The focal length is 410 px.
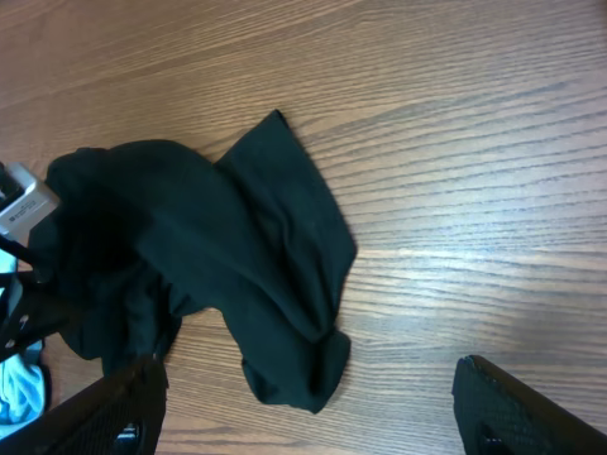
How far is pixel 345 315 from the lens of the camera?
34.4 centimetres

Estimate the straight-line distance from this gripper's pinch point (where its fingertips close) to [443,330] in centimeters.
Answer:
24.4

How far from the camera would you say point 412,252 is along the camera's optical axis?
32.5 centimetres

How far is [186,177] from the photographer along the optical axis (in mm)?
377

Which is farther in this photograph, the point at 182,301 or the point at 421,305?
the point at 182,301

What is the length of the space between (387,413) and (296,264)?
14.0 centimetres

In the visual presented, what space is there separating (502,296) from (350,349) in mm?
125

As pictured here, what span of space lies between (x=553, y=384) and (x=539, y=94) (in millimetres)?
207

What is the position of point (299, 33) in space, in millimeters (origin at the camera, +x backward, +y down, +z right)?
(-388, -185, -4)

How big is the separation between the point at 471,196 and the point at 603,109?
10.4cm

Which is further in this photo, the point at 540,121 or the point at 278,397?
the point at 278,397

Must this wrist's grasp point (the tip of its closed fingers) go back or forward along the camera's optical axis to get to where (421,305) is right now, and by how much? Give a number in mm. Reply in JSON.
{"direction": "forward", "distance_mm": 223}

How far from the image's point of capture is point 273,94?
39.4 centimetres

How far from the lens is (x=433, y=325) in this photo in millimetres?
314

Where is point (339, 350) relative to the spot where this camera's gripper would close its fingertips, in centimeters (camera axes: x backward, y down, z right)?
(-24.1, 6.7, 2.9)

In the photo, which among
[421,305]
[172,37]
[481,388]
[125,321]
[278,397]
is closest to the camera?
[481,388]

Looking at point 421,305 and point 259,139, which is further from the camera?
point 259,139

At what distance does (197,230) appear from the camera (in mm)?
357

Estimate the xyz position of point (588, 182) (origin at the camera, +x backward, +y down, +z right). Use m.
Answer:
(-0.278, -0.031, 0.197)

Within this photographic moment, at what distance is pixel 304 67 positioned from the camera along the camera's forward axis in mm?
383

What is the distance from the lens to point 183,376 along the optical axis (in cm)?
40.9

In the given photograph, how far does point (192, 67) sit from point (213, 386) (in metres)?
0.330

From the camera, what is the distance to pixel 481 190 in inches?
12.11

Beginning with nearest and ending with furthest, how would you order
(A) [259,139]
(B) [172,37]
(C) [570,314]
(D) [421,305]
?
1. (C) [570,314]
2. (D) [421,305]
3. (A) [259,139]
4. (B) [172,37]

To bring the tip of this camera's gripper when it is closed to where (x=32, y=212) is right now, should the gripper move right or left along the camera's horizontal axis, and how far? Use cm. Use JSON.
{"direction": "left", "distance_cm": 18.6}

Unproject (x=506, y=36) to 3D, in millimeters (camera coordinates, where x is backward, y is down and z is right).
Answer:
(-309, -147, 156)

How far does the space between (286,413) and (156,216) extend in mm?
211
